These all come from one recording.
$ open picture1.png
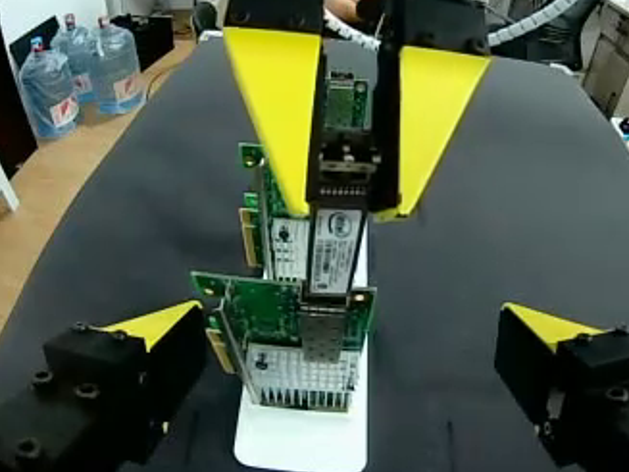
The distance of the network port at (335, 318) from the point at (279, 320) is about 2.9cm.
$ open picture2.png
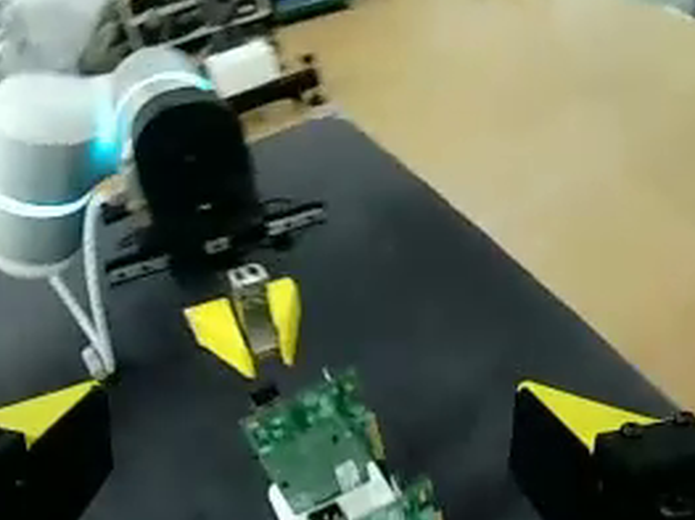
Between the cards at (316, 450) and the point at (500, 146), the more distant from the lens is the point at (500, 146).
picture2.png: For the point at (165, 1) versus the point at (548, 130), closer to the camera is the point at (548, 130).
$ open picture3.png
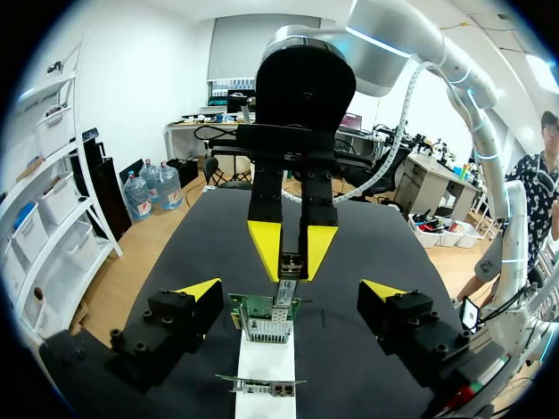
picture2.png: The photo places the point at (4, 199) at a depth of 39.7cm.
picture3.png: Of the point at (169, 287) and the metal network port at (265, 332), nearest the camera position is the metal network port at (265, 332).
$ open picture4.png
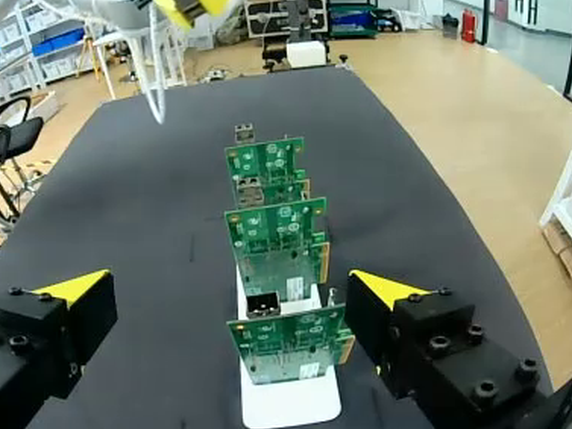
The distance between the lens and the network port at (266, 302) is 14.7cm.
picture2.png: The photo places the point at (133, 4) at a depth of 285.1cm.
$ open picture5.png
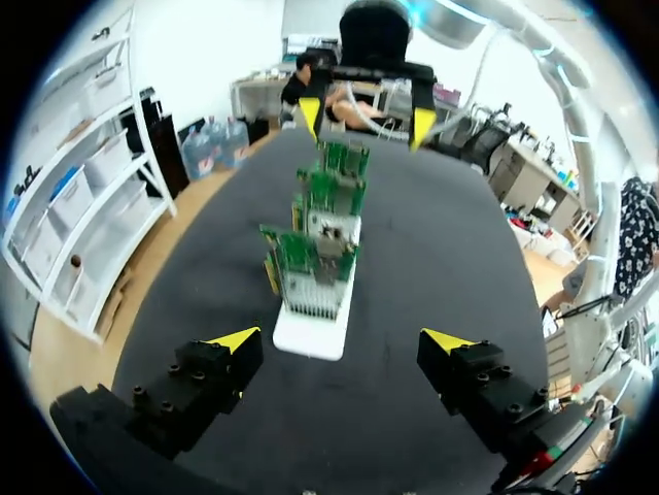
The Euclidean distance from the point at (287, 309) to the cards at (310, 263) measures 8.6cm.
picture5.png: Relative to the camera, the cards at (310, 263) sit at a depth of 14.9cm.
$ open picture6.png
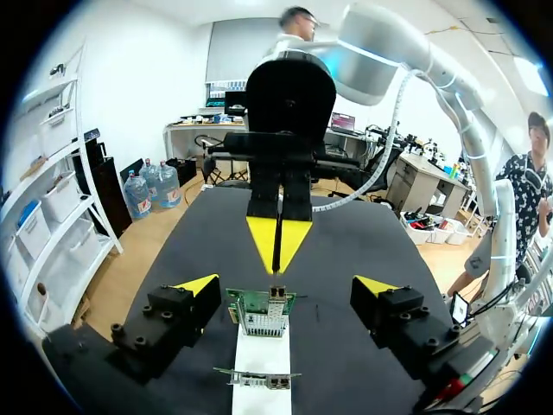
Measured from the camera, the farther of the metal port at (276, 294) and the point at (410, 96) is the point at (410, 96).
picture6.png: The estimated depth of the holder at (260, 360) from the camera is 19.5cm.
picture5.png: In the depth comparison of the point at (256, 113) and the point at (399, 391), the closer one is the point at (399, 391).
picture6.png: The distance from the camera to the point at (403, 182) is 165.4cm.
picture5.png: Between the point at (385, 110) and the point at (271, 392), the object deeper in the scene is the point at (385, 110).
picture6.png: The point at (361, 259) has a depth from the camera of 39.5cm.
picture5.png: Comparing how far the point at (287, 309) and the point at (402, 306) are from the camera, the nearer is the point at (287, 309).
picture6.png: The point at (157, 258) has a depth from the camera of 32.4cm.
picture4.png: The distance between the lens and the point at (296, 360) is 19.1cm.
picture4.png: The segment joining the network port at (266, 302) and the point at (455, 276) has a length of 25.3cm.
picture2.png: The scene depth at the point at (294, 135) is 78.7cm.
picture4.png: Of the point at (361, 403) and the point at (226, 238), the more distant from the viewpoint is the point at (226, 238).
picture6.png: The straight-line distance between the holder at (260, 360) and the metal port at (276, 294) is 14.6cm.
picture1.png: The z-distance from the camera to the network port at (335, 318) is 13.4cm.
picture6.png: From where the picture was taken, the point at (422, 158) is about 199.4cm away.
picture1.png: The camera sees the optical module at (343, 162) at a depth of 10.4cm.
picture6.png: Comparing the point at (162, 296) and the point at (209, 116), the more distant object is the point at (209, 116).
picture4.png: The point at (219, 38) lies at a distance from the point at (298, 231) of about 395.4cm.
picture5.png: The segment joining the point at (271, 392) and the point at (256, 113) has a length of 338.6cm.
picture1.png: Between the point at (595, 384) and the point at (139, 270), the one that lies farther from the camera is the point at (139, 270).
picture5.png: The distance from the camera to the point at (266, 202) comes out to 37.1cm.
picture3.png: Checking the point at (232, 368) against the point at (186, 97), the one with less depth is the point at (232, 368).
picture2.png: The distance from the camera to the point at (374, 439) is 32.8cm.
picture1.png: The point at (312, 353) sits 15.8cm from the camera.
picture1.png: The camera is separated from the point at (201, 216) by 36.4cm.
